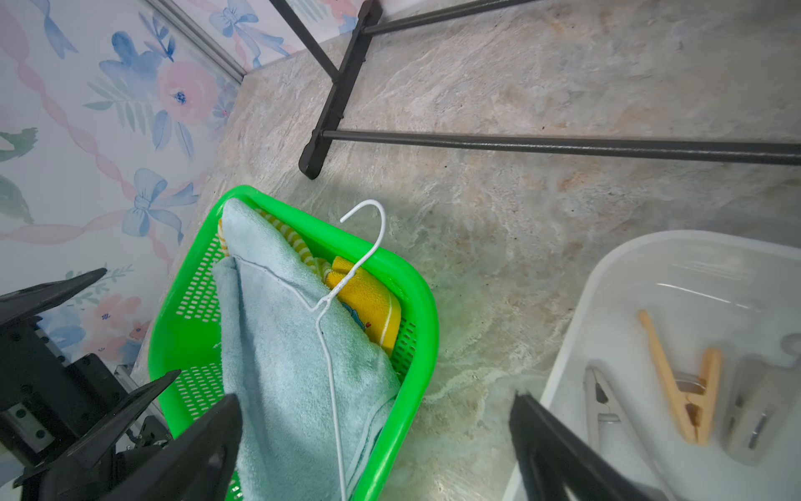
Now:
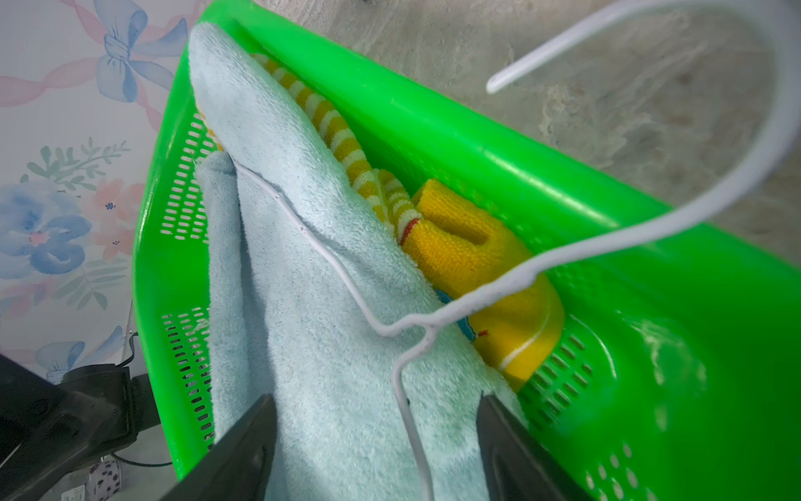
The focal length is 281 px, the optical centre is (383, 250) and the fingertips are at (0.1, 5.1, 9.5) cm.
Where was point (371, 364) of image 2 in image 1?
[310, 336]
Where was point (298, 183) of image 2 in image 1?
[277, 261]
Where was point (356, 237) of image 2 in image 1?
[303, 279]
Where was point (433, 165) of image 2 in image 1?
[338, 251]
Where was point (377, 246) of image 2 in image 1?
[312, 282]
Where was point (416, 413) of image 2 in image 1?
[333, 359]
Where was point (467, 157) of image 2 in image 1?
[350, 247]
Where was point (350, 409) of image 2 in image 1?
[301, 364]
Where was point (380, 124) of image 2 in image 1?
[315, 236]
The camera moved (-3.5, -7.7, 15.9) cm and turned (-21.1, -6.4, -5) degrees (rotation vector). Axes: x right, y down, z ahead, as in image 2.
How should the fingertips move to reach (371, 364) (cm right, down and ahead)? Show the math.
Match in image 1: (310, 336)
Lens distortion: small
Corrected for the turn = (310, 336) rotated by (21.1, 6.4, 5) degrees = (343, 224)
Disparity in y = 224 - 364 = -140 px
Pixels from centre = 224 - 250 = -26 px
Depth = (focal length * move down - pixels from centre * move ahead) / disparity = (281 * (-7.7) - (-26) * 15.9) / (-140) = (-2163.7 - (-413.4)) / (-140) = -1750.3 / (-140) = 12.5 cm
Right of the camera: about -0.5 cm
Down from the camera: about 4.7 cm
Offset = (right, down, depth) - fingertips = (-0.5, 4.7, 12.5) - (0.1, 5.1, 9.5) = (-0.6, -0.4, 3.0) cm
Would closing now pinch that exact spot? no
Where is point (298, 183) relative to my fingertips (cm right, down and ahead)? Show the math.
Match in image 1: (277, 261)
Lens distortion: small, but non-square pixels can throw off triangulation
Depth by eye: about 13.3 cm
Right of the camera: about -4.0 cm
Down from the camera: about -3.0 cm
Offset = (right, down, depth) - fingertips = (-4.0, -3.0, 13.3) - (0.1, 5.1, 9.5) = (-4.1, -8.1, 3.8) cm
Would closing now pinch that exact spot? no
